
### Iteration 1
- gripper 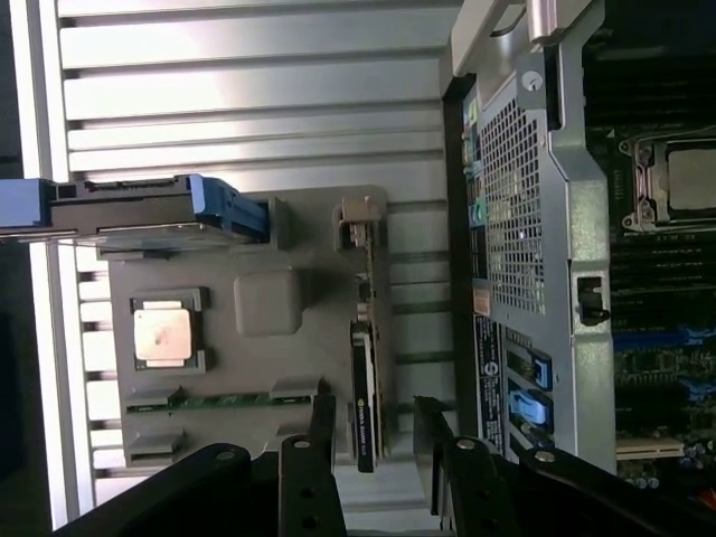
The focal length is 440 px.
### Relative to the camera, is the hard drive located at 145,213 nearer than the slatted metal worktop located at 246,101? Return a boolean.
True

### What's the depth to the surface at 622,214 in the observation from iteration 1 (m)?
Around 0.325 metres

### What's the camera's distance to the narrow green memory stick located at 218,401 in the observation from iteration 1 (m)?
Around 0.331 metres


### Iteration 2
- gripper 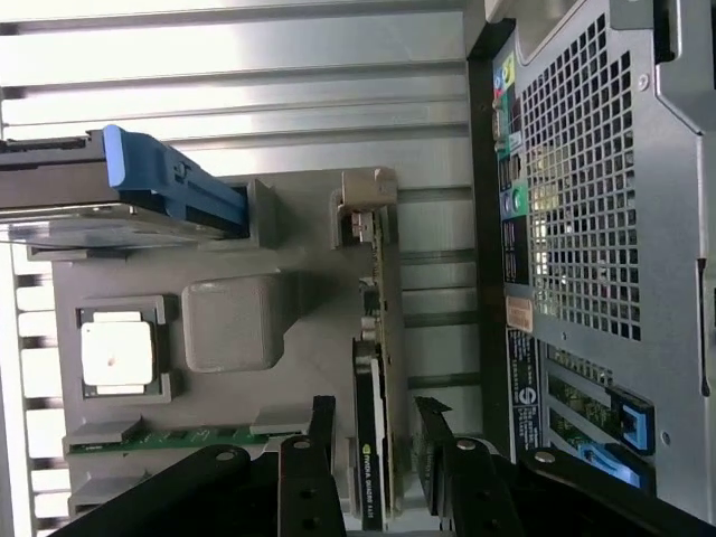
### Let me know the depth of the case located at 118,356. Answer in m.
Around 0.259 metres

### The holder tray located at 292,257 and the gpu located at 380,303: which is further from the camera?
The holder tray


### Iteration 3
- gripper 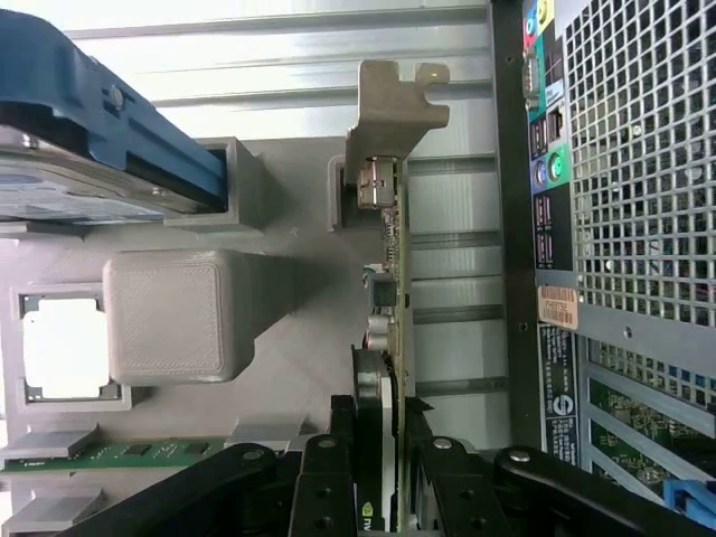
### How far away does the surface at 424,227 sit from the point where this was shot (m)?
Around 0.237 metres

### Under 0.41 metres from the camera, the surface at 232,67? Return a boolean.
True

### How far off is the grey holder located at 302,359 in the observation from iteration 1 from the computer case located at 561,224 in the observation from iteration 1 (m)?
Around 0.224 metres


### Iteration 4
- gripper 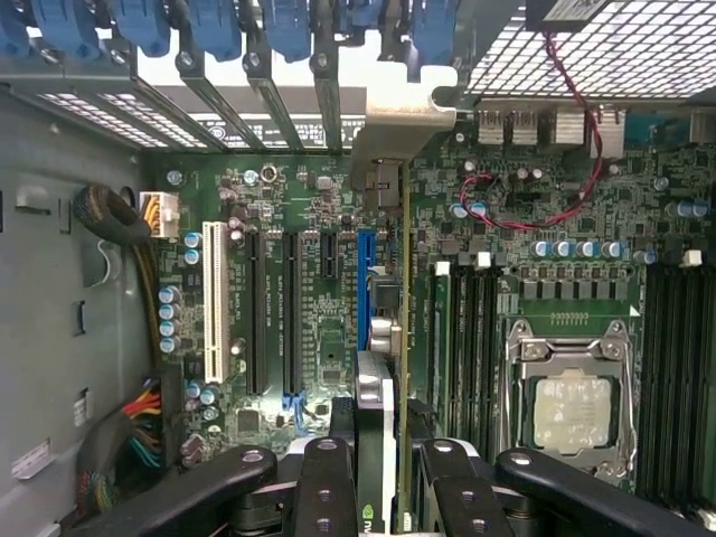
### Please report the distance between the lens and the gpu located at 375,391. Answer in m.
Around 0.134 metres

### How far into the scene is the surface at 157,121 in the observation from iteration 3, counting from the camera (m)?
Around 0.131 metres

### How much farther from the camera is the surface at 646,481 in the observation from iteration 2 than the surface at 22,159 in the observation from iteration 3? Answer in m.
0.039 metres

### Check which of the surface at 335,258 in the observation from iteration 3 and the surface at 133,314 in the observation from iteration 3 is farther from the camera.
The surface at 335,258 in the observation from iteration 3

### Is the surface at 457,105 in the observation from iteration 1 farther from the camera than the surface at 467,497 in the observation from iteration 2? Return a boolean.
True

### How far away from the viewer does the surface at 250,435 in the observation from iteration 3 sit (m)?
Around 0.217 metres

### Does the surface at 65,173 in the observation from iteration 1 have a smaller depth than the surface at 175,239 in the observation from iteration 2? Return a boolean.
False

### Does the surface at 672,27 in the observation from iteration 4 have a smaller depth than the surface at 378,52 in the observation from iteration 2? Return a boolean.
True

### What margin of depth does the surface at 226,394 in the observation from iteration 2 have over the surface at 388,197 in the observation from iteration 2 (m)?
Around 0.121 metres

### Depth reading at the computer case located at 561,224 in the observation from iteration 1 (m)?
Around 0.183 metres

